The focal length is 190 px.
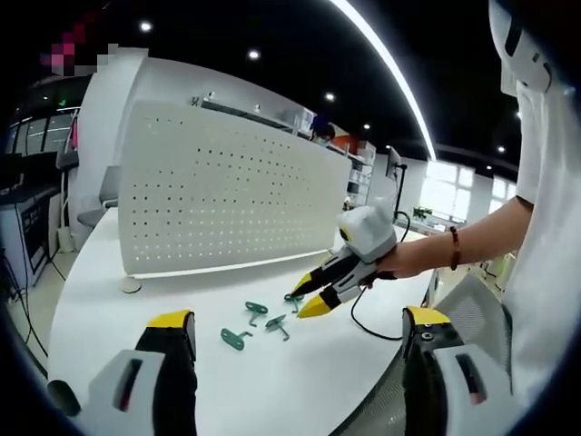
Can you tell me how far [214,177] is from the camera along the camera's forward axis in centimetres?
38.2

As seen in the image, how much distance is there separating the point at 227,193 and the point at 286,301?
27.3 centimetres

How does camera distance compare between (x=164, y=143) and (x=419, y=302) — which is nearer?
(x=164, y=143)

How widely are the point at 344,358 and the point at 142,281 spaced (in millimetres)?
427

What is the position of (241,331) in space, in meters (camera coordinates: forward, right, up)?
(0.275, -0.090, -0.181)

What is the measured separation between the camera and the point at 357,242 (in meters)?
0.253

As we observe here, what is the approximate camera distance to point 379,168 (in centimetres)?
522.4

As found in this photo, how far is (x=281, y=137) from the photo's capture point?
1.525 feet

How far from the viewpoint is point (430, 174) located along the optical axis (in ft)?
15.355

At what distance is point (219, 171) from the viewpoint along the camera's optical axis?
0.384 meters

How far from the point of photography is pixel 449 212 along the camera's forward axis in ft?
14.257

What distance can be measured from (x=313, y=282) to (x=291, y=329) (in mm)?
98

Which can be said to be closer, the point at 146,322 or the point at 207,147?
the point at 146,322

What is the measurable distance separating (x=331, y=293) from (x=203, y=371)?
0.702 ft

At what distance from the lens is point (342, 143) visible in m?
4.450

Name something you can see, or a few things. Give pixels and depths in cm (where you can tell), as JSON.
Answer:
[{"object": "grey mesh chair", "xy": [472, 304]}, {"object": "black cable", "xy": [388, 338]}, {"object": "white table", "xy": [109, 309]}, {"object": "upright white perforated plate", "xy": [227, 195], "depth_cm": 41.5}]

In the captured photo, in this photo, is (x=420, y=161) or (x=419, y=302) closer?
(x=419, y=302)

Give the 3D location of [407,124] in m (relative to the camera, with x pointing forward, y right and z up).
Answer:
(3.607, 2.688, 2.351)
